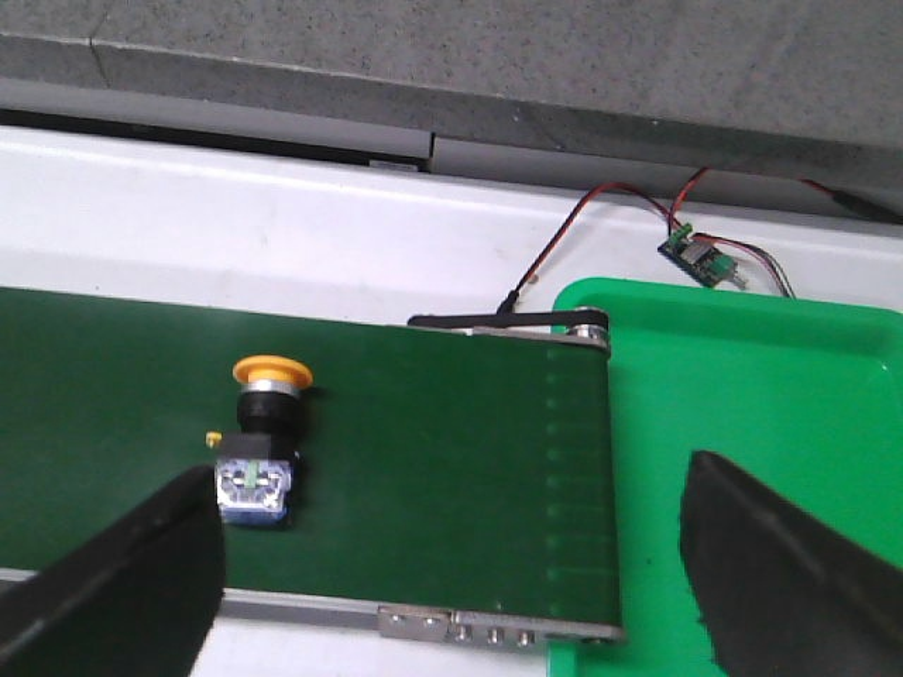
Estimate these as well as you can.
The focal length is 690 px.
Is the bright green tray near <785, 387> right of the gripper or left of it? -> right
Estimate how much forward motion is left before the fingertips draw level with the small circuit board near <700, 260>. Answer in cm. -> 39.2
Estimate the left/right move needed to align the gripper with the small circuit board near <700, 260>. Answer in cm. -> right: 17.8
